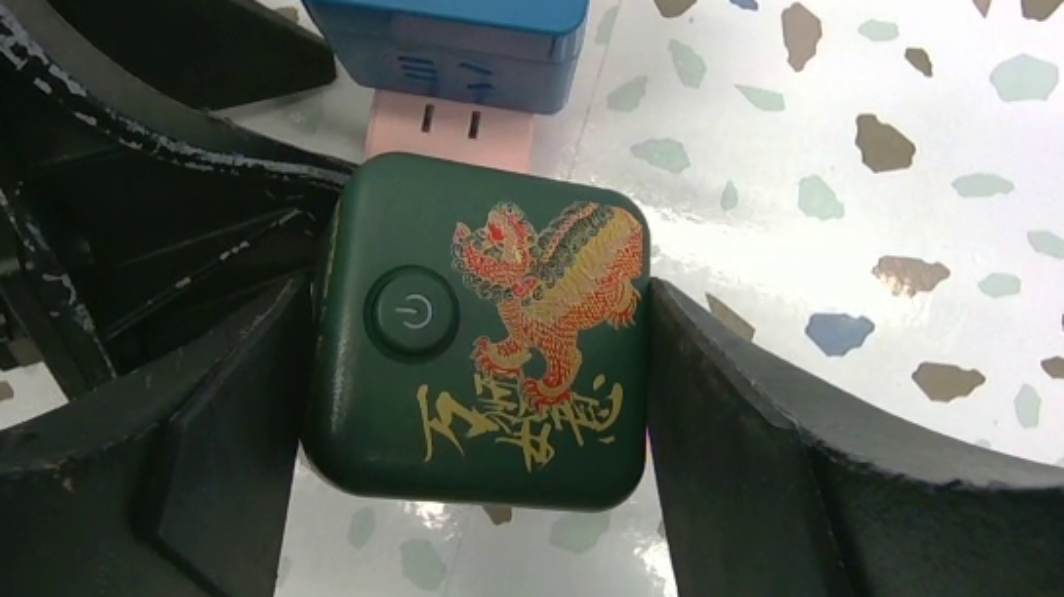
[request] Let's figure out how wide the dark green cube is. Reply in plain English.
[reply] The estimated width of the dark green cube is 0.055 m.
